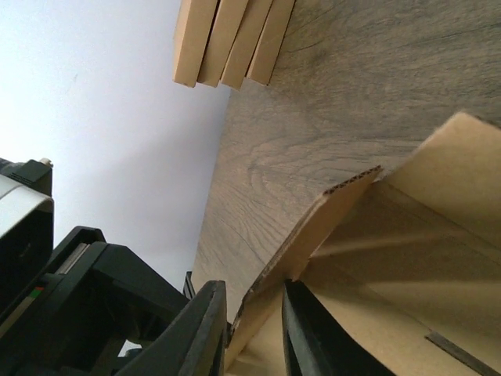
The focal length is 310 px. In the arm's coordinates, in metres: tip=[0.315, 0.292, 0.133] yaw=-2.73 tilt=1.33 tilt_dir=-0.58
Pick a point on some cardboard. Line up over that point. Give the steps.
Cardboard: pixel (221, 30)
Spot straight below the gripper: (498, 318)
Offset right in the picture ≈ -0.149 m
Offset up in the picture ≈ 0.352 m
Picture right, in the arm's axes = (cos(yaw), sin(yaw)) = (cos(-2.73), sin(-2.73)) = (-0.916, -0.400)
Picture up, in the arm's axes = (-sin(yaw), cos(yaw)) = (0.400, -0.916)
Move = offset right × picture right + offset up × picture up = -0.149 × (-0.916, -0.400) + 0.352 × (0.400, -0.916) = (0.277, -0.263) m
Goal = tip + move = (0.315, 0.292) + (0.277, -0.263) = (0.592, 0.029) m
Length of the move = √(0.277² + (-0.263)²) = 0.382 m
Lined up already (within 0.02 m)? 0.382 ≥ 0.02, so no
